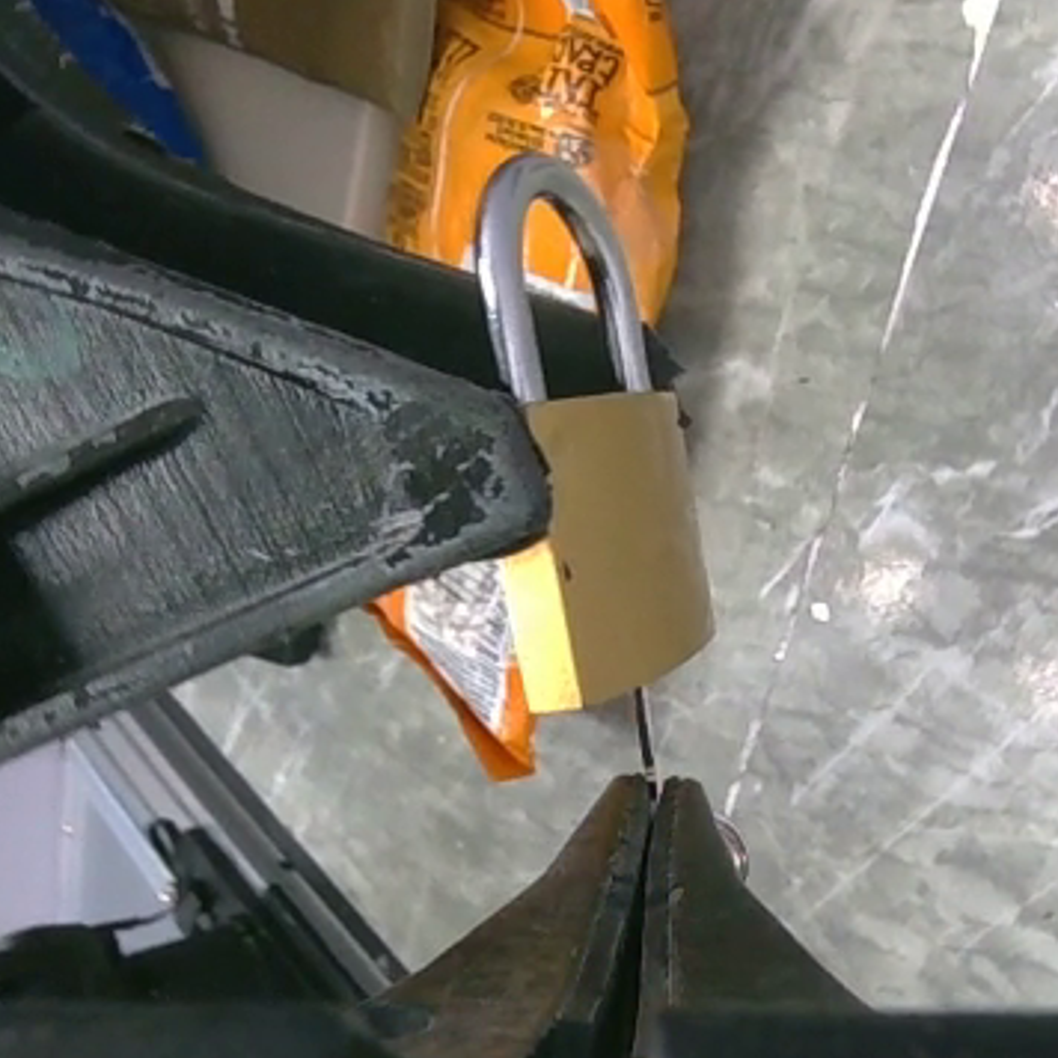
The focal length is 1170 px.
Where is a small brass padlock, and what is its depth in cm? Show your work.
Location: (607, 601)
Opposite edges: (534, 154), (624, 694)
Apparent size = √((624 - 534)² + (694 - 154)²) = 547 px
Actual size ≈ 5.8 cm
Distance from the camera = focal length × actual size / apparent size = 1170 × 5.8 / 547 = 12.4 cm
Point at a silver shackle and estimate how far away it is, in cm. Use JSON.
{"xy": [536, 173], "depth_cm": 12.2}
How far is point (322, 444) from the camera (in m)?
0.11
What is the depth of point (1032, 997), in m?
0.31
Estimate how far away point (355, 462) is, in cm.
11.1
